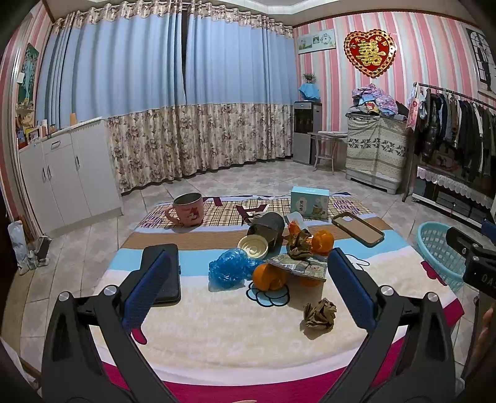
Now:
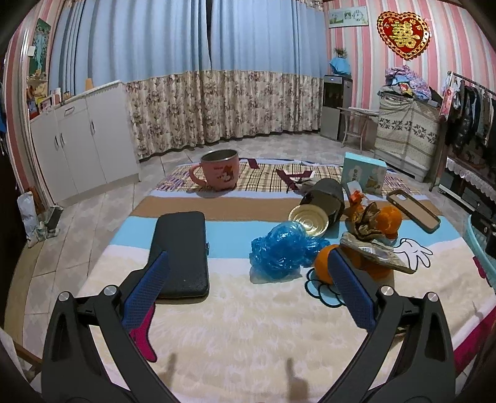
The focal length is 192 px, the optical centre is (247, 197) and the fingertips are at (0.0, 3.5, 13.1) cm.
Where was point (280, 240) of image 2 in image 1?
[225, 261]
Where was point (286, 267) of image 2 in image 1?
[231, 280]
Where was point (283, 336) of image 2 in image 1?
[228, 326]
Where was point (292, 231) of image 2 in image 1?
[235, 255]
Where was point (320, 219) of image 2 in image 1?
[263, 245]
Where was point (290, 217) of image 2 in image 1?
[238, 245]
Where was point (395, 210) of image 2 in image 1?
[327, 233]
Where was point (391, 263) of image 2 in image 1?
[310, 274]
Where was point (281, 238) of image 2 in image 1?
[226, 260]
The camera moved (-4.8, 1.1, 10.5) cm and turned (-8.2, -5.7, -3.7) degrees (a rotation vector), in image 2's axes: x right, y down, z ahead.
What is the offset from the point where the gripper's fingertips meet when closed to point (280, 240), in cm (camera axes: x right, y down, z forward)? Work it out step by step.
In image 1: (225, 261)
Lens distortion: too large to triangulate
Depth ≈ 21.2 cm
Right of the camera = (x - centre x) · depth / focal length = (280 - 247) · 21.2 / 192 = 3.6 cm
Down from the camera = (y - centre y) · depth / focal length = (240 - 197) · 21.2 / 192 = 4.7 cm
Offset = (right, down, depth) - fingertips = (3.6, 4.7, 21.2) - (0.0, 3.5, 13.1) = (3.6, 1.2, 8.1) cm
If I closed now, would that point be between the fingertips? no
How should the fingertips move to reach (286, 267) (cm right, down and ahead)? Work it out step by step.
In image 1: (231, 280)
Lens distortion: too large to triangulate
Depth ≈ 20.5 cm
Right of the camera ≈ 4.4 cm
Down from the camera ≈ 8.0 cm
Offset = (right, down, depth) - fingertips = (4.4, 8.0, 20.5) - (0.0, 3.5, 13.1) = (4.4, 4.5, 7.4) cm
If I closed now, would that point be between the fingertips? no
